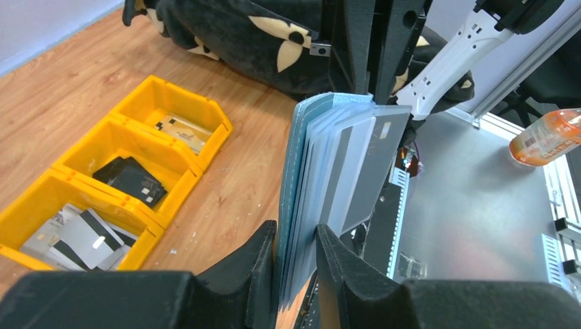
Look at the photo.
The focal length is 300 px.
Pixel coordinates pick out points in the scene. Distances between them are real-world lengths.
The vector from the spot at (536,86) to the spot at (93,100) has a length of 92 inches.
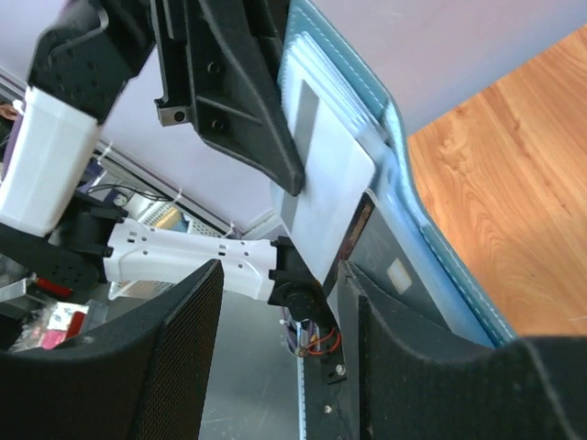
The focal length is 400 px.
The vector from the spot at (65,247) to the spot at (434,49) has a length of 23 inches.
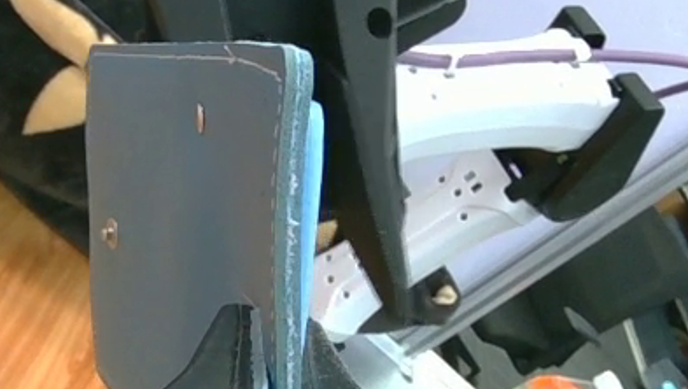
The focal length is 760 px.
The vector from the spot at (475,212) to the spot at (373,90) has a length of 14 inches.
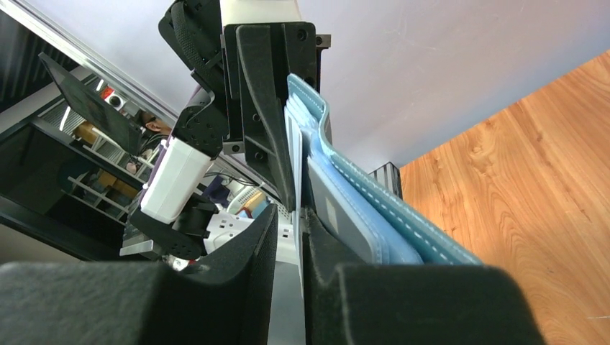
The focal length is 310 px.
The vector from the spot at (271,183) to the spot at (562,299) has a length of 15 inches.
